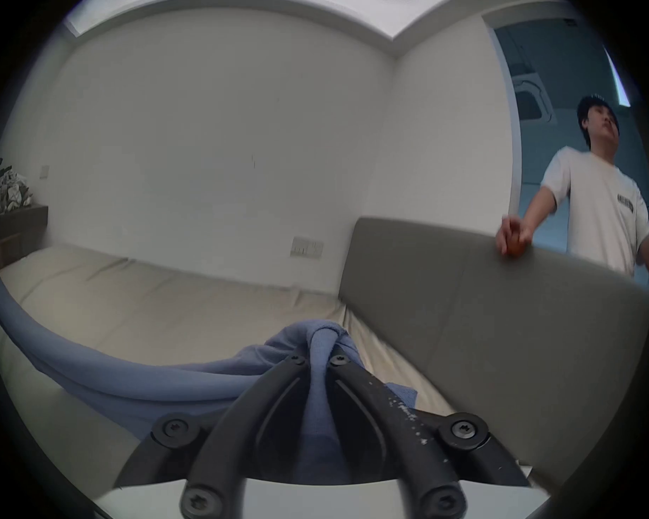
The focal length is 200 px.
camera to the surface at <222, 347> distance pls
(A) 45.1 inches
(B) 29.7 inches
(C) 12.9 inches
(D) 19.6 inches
(D)

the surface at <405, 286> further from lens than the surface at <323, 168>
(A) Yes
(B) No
(B)

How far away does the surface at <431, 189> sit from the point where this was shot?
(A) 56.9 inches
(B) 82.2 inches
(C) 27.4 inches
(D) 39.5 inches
(C)

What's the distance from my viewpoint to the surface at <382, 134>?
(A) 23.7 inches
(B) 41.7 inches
(B)

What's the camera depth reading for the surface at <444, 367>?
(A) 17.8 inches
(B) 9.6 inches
(A)

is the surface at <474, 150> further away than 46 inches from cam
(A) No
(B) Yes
(A)

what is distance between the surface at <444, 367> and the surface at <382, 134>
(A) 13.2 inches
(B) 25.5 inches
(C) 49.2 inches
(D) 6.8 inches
(C)

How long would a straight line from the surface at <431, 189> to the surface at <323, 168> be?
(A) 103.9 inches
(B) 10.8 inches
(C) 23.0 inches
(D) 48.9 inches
(C)

